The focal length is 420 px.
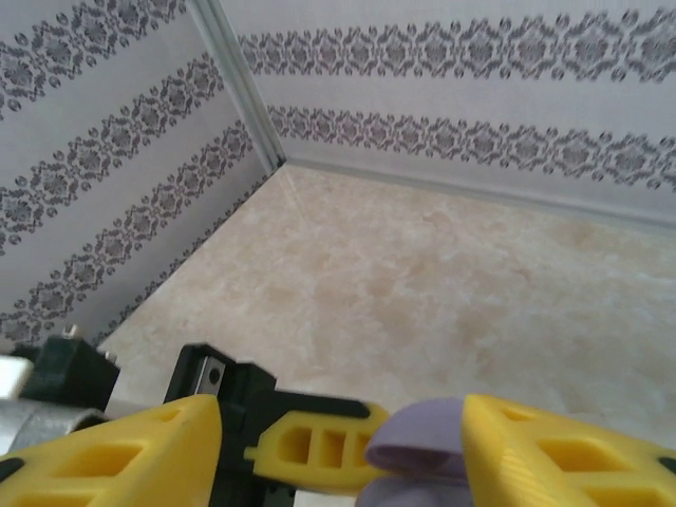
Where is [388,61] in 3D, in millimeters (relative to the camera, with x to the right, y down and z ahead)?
(71, -279, 589)

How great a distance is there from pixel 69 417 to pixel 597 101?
562 mm

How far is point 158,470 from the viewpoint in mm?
65

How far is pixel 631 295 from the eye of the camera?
17.87 inches

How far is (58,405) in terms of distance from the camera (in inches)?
3.40

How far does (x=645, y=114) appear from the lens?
0.450m

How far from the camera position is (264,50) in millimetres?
710

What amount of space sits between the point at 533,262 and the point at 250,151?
1.946 feet

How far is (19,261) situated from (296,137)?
0.508 meters

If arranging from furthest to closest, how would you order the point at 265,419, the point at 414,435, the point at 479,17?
the point at 479,17
the point at 265,419
the point at 414,435

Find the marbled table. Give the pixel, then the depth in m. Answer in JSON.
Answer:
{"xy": [424, 264], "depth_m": 0.566}

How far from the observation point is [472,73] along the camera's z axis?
530 mm

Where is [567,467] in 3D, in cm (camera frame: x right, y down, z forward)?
(4.0, 3.7, 7.2)

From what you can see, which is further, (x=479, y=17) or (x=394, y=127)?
(x=394, y=127)

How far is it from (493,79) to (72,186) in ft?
2.005

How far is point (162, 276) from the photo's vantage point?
77.4 centimetres

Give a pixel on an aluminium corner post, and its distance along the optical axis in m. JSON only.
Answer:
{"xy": [238, 78], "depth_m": 0.773}

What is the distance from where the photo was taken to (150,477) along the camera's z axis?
6.3cm

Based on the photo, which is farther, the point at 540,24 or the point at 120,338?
the point at 120,338
